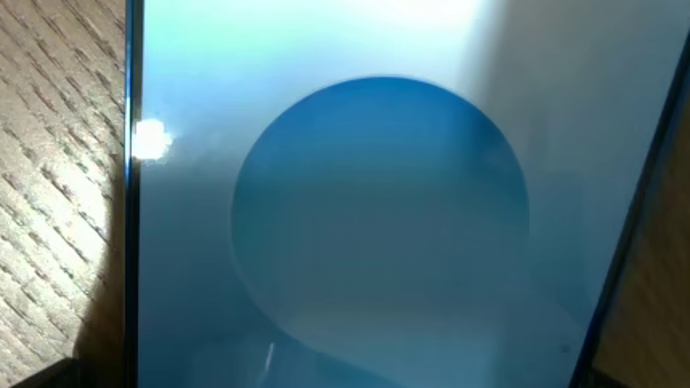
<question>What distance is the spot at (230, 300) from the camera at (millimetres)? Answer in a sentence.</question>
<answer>The range from the camera to the spot at (230, 300) is 89 millimetres.</answer>
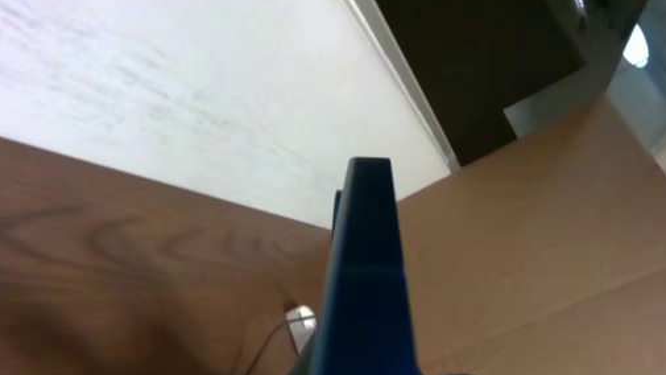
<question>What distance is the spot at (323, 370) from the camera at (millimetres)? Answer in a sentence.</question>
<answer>The range from the camera to the spot at (323, 370) is 60 millimetres.</answer>
